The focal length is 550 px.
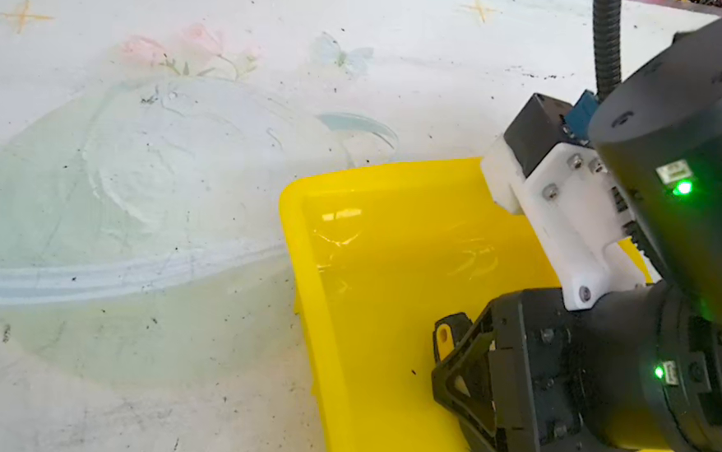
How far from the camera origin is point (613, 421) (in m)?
0.179

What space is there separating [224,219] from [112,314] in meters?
0.072

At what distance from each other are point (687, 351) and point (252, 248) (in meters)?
0.244

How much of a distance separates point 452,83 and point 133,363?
28.0cm

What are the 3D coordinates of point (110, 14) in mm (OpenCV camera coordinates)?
(-160, -132, 419)

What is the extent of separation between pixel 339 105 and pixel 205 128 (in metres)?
0.087

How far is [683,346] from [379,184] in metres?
0.165

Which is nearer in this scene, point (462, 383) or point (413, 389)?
point (462, 383)

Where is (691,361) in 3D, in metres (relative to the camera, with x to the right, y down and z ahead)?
(0.098, 0.038, 0.148)

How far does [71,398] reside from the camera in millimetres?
288

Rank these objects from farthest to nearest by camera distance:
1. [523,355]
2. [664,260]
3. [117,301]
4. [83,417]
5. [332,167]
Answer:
[332,167]
[117,301]
[83,417]
[523,355]
[664,260]

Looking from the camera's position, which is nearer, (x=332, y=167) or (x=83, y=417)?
(x=83, y=417)

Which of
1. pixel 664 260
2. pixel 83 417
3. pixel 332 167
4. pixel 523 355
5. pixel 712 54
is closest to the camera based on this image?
pixel 712 54

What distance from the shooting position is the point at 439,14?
477 mm

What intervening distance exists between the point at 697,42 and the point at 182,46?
356 millimetres

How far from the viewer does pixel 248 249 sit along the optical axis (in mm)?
337

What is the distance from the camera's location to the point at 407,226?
1.016 feet

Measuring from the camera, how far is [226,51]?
0.416 meters

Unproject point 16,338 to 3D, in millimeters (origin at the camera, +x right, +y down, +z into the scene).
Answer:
(-153, 49, 299)

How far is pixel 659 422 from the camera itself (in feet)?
0.536

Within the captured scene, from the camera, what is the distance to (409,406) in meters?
0.294

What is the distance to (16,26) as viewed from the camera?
1.314 feet

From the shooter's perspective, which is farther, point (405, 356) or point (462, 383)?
point (405, 356)
